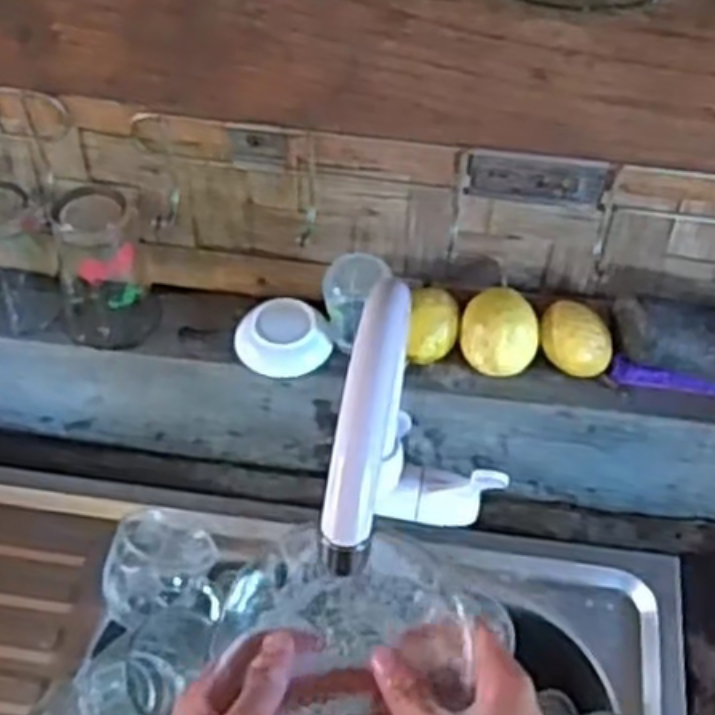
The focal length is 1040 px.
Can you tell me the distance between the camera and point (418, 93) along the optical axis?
446mm

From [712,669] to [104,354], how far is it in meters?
0.49

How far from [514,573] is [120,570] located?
0.937ft

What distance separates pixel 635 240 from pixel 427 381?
17.4 centimetres

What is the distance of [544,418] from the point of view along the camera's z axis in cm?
74.4

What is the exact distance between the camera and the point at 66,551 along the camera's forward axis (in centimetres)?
87.0

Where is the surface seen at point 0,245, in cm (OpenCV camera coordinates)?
(-25.4, -8.0, 73.0)

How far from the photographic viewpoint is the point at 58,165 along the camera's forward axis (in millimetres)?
725

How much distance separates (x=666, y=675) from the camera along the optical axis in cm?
73.1

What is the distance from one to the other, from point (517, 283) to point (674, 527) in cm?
22.7

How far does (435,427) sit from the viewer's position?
77.3 centimetres

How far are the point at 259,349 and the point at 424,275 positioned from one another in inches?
5.22

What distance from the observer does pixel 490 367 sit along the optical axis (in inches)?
28.16

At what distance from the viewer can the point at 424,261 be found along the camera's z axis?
0.76 meters

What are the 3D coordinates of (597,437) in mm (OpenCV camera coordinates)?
(172, 57, 753)

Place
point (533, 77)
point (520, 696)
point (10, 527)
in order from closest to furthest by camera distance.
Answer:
point (533, 77), point (520, 696), point (10, 527)

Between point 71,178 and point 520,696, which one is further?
point 71,178

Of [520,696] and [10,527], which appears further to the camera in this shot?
[10,527]

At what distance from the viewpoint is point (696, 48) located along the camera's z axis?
18.38 inches

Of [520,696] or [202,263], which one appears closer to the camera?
[520,696]

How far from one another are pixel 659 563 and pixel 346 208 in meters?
0.35

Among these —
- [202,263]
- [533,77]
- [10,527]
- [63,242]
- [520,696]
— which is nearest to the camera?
[533,77]

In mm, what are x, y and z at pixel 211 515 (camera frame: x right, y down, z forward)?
(-111, 120, 798)
